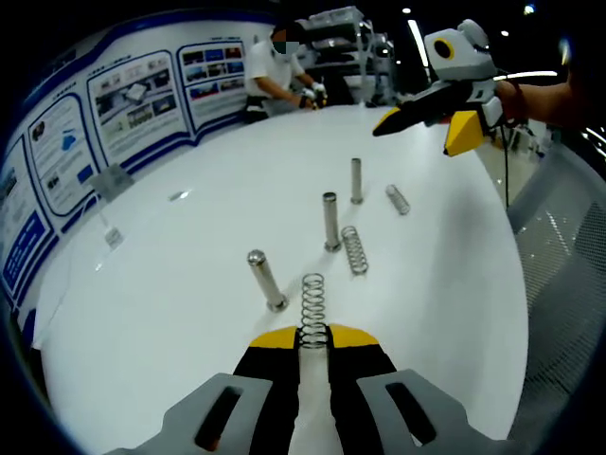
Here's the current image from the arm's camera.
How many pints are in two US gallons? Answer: There are 16 US pints in two US gallons.
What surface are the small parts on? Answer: They are on a smooth white tabletop.
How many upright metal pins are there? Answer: Three pins
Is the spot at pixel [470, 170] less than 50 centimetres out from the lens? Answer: Yes
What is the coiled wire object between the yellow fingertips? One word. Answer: Spring
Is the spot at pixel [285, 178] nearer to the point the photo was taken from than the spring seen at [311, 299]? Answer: No
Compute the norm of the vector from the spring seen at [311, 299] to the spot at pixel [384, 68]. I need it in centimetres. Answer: Looks like 376.5 centimetres.
